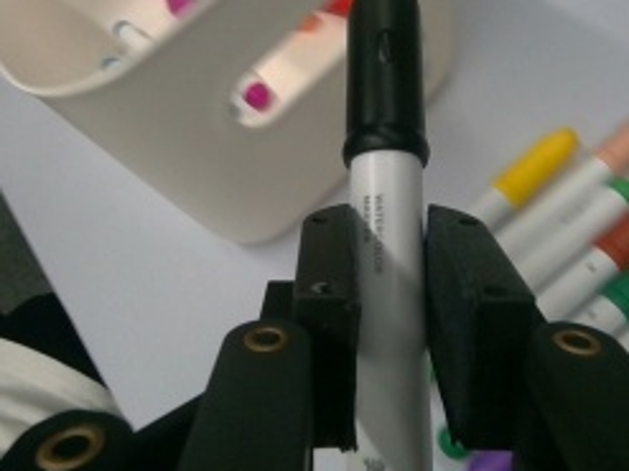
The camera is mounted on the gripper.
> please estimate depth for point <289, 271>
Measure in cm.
28.6cm.
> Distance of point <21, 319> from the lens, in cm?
46.3cm.
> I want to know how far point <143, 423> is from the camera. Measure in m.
0.279m.
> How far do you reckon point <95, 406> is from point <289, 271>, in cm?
20.2cm.
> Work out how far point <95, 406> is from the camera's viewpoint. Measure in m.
0.394m.
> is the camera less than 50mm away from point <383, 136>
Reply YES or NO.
NO.
